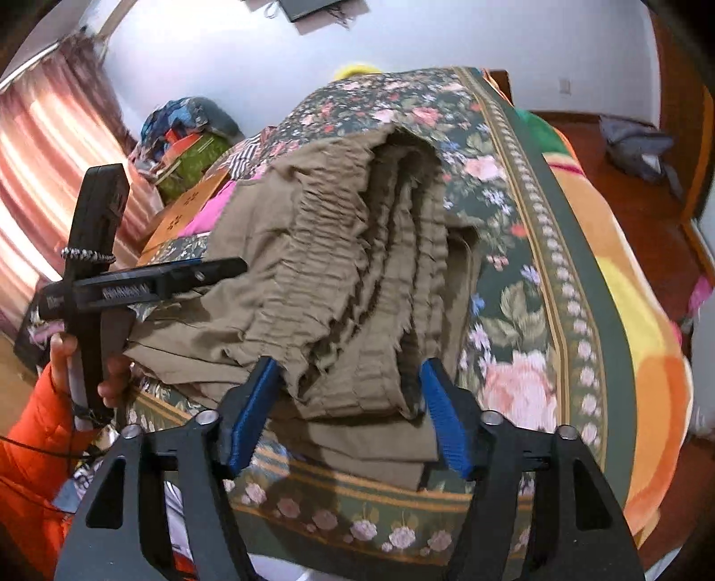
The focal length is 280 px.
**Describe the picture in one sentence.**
A gripper with black and blue jaws is at a ruffled brown fabric item on a bed with a floral cover, while a person in an orange sleeve holds a black device on the left.

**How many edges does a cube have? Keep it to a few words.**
12 edges

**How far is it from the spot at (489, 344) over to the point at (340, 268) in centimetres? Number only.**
10.0

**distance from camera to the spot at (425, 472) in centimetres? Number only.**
10.2

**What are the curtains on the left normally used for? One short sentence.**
They block light and give privacy at a window.

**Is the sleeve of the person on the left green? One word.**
No

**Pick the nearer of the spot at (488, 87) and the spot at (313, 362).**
spot at (313, 362)

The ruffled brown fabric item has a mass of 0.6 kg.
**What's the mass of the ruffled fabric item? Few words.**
0.6 kg

